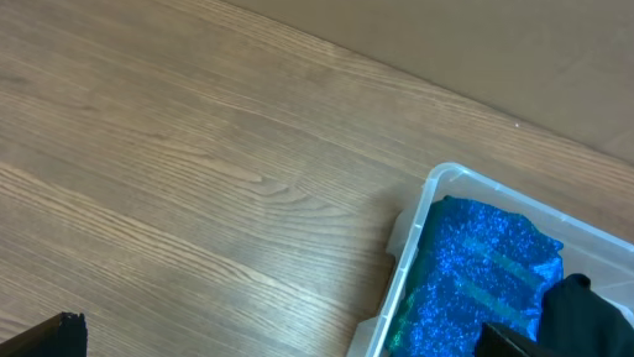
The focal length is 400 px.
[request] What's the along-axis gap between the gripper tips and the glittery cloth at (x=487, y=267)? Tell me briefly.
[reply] 275mm ahead.
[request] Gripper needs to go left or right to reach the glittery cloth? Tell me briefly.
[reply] Right, no doubt.
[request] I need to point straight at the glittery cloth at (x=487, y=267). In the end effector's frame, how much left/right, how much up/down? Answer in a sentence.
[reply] It's 220mm right and 181mm down.
